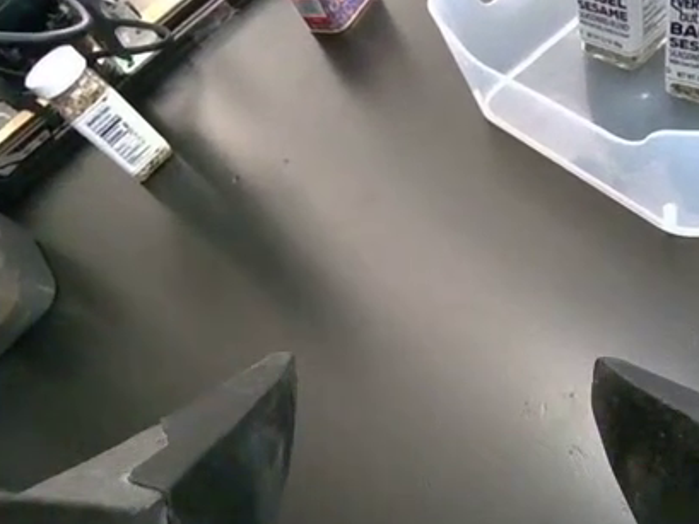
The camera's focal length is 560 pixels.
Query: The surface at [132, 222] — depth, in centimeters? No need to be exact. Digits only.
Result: 49
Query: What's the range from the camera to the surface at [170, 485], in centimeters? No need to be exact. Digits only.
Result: 6
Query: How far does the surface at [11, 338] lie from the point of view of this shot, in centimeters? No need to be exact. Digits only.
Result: 45
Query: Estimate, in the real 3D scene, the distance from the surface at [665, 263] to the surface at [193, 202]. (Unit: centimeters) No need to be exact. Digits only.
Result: 35
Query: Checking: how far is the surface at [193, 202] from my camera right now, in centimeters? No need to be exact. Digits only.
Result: 47
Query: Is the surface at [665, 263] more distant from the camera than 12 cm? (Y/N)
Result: Y
